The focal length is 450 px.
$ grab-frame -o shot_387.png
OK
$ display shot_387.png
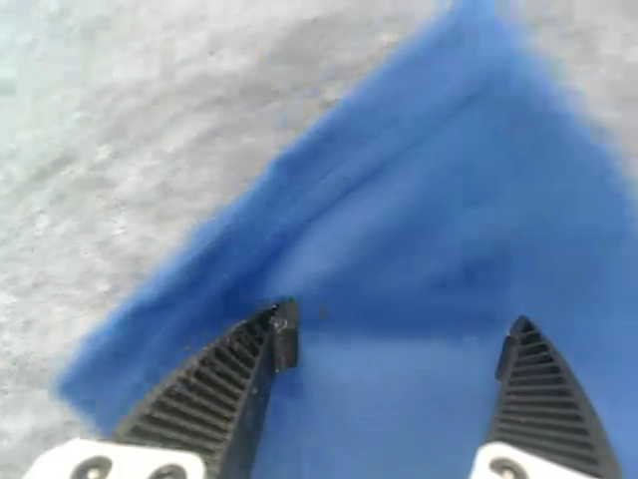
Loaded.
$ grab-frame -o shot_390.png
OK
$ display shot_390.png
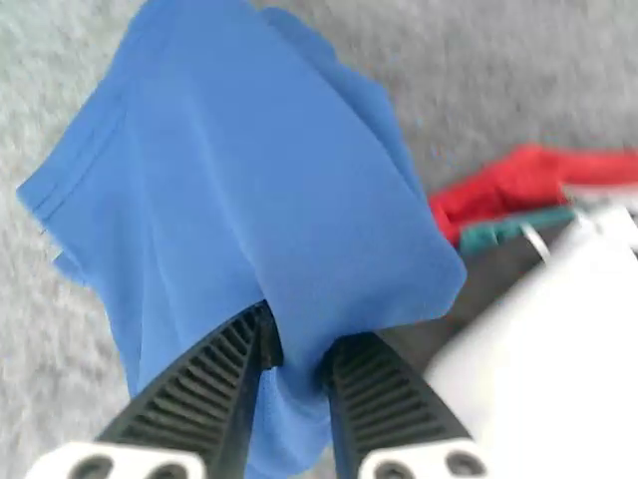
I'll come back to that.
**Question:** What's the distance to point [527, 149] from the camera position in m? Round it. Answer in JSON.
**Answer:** {"value_m": 0.22}

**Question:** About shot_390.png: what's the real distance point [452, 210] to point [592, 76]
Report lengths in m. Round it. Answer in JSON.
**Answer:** {"value_m": 0.10}

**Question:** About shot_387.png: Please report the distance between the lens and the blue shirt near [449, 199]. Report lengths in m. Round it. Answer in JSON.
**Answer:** {"value_m": 0.14}

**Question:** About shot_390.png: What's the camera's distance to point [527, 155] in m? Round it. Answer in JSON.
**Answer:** {"value_m": 0.21}

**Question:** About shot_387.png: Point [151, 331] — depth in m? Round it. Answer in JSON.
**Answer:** {"value_m": 0.14}

